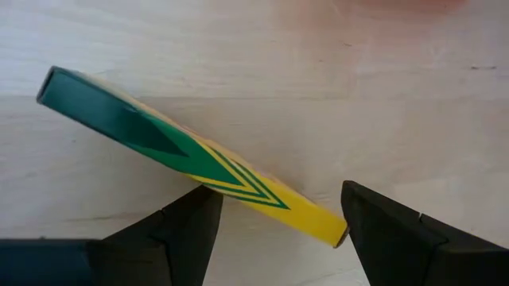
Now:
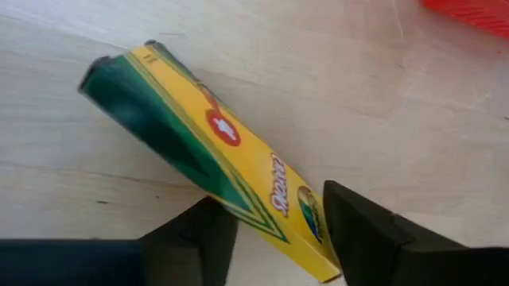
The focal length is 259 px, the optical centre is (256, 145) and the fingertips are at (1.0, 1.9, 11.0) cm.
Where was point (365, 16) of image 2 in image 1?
[293, 5]
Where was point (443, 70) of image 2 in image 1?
[391, 37]
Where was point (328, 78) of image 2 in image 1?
[274, 74]
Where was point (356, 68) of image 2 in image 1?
[299, 58]
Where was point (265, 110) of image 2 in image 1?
[220, 121]
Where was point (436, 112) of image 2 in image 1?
[397, 79]
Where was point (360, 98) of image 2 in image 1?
[314, 86]
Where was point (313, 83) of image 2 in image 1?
[260, 82]
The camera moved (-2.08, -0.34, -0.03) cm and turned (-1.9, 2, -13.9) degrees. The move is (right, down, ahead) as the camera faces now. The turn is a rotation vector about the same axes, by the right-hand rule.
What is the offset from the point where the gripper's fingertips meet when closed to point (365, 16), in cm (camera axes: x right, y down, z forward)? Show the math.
Match in image 1: (293, 5)
Lens distortion: small
Without the rotation = (293, 5) rotated by (1.9, -2, 13.9) degrees = (318, 7)
Shift in x = 318 - 365 = -47 px
Pixels from centre = 318 - 256 = 62 px
Depth = (focal length * move right - pixels from centre * move ahead) / shift = (259 * (-2.08) - 62 * (-0.03)) / (-47) = (-538.72 - (-1.86)) / (-47) = -536.86 / (-47) = 11.4 cm
Right of the camera = (x - centre x) * depth / focal length = (365 - 256) * 11.4 / 259 = 4.8 cm
Down from the camera = (y - centre y) * depth / focal length = (16 - 145) * 11.4 / 259 = -5.7 cm
Offset = (right, down, depth) - fingertips = (4.8, -5.7, 11.4) - (1.0, 1.9, 11.0) = (3.8, -7.6, 0.4) cm
Between the fingers? no
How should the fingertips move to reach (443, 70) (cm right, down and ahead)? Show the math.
Match in image 1: (391, 37)
Lens distortion: small
Without the rotation = (391, 37) rotated by (1.9, -2, 13.9) degrees = (404, 64)
Shift in x = 404 - 443 = -39 px
Pixels from centre = 404 - 256 = 148 px
Depth = (focal length * move right - pixels from centre * move ahead) / shift = (259 * (-2.08) - 148 * (-0.03)) / (-39) = (-538.72 - (-4.44)) / (-39) = -534.28 / (-39) = 13.7 cm
Right of the camera: about 10.0 cm
Down from the camera: about -4.1 cm
Offset = (right, down, depth) - fingertips = (10.0, -4.1, 13.7) - (1.0, 1.9, 11.0) = (9.0, -6.0, 2.7) cm
Between the fingers? no
